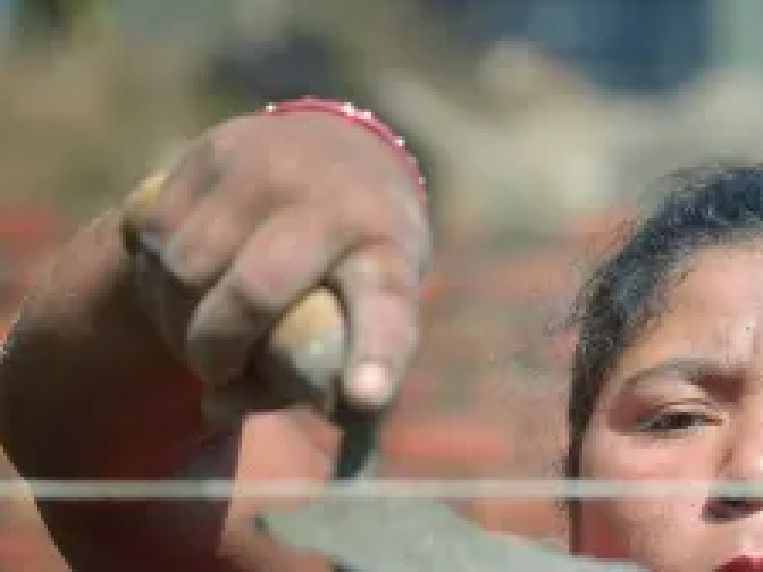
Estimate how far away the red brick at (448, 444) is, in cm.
599.6
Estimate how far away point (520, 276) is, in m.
6.230
